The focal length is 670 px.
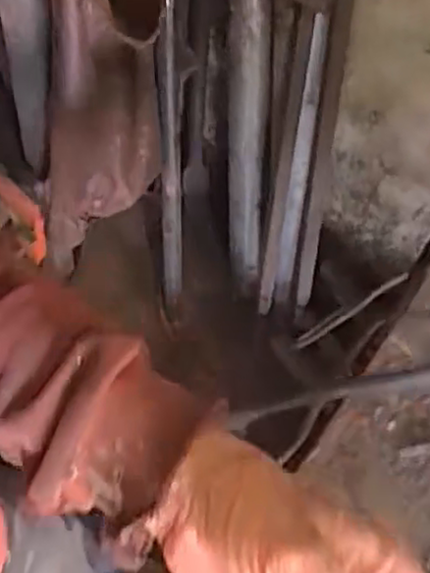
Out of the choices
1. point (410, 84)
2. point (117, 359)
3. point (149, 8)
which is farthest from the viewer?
point (410, 84)

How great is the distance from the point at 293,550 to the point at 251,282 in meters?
1.240

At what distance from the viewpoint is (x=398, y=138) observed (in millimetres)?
1153

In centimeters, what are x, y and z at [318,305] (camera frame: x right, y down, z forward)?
(20.9, 2.8, 148.1)

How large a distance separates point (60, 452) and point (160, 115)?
29.87 inches

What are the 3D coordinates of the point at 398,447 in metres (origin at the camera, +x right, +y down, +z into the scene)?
(0.132, 0.113, 0.563)

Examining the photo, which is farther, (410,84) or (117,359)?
(410,84)

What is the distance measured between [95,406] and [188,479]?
0.054 metres

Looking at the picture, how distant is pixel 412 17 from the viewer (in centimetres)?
98.1

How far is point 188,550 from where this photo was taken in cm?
33.6

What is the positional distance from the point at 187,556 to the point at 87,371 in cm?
9.1

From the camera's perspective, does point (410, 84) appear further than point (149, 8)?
Yes

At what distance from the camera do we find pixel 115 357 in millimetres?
341

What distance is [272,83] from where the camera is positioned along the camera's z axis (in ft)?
3.633

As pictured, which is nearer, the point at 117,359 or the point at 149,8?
the point at 117,359

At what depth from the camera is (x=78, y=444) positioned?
1.116ft

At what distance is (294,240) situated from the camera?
1.323 metres

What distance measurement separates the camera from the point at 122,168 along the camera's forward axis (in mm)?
1030

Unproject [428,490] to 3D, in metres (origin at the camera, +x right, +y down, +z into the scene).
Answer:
(0.150, 0.140, 0.559)

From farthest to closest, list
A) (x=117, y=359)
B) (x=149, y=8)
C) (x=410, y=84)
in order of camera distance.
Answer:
(x=410, y=84) > (x=149, y=8) > (x=117, y=359)

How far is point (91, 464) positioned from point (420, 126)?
92.7 cm

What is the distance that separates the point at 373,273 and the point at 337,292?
0.290 feet

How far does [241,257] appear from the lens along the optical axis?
1.404 meters
